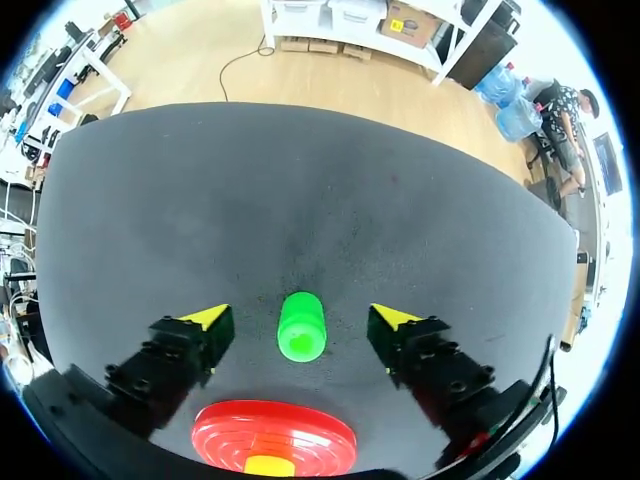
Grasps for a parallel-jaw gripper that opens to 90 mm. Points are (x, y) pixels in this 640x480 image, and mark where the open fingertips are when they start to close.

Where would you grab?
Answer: [[265, 317], [340, 318]]

